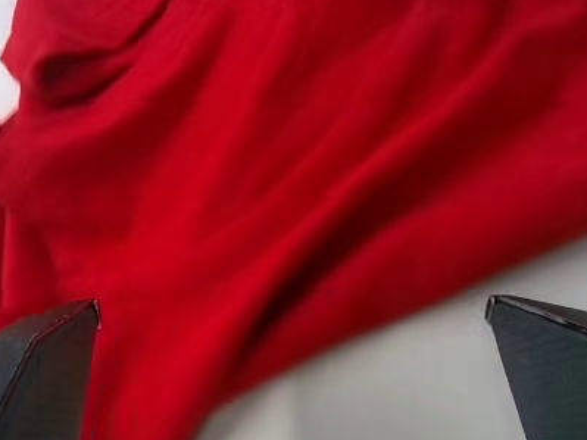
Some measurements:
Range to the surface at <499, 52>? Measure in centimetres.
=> 11.7 cm
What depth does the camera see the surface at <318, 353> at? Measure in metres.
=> 0.127 m
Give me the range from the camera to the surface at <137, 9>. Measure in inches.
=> 8.0 in
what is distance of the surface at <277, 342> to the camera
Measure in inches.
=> 5.0 in
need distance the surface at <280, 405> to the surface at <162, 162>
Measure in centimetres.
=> 8.2 cm
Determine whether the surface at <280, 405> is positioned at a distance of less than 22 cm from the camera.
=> yes
